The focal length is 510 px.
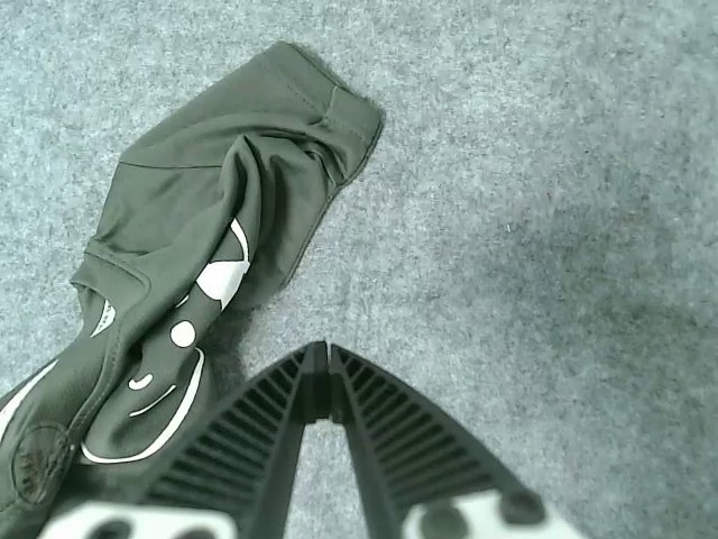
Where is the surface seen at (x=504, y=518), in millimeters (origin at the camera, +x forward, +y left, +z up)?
(74, -21, -36)

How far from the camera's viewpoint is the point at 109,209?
10.82 inches

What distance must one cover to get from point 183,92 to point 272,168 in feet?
0.285

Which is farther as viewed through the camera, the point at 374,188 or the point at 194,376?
the point at 374,188

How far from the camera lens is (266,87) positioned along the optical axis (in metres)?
0.260

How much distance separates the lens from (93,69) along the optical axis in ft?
0.966

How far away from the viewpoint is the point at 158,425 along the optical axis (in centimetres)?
21.5

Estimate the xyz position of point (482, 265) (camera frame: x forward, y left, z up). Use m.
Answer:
(0.243, -0.060, 0.003)

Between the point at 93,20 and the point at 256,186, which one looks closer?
the point at 256,186

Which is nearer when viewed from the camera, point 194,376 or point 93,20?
point 194,376

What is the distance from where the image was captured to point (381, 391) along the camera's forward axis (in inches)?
4.42

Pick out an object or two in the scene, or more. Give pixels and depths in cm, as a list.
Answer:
- olive shirt (212, 236): 22.2 cm

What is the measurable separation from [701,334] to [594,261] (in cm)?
5.4

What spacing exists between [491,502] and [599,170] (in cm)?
20.5

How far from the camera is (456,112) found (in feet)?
0.835

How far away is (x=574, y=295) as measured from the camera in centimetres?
23.5

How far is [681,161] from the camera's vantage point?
23.4 cm

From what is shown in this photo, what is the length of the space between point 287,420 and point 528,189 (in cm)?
18.4
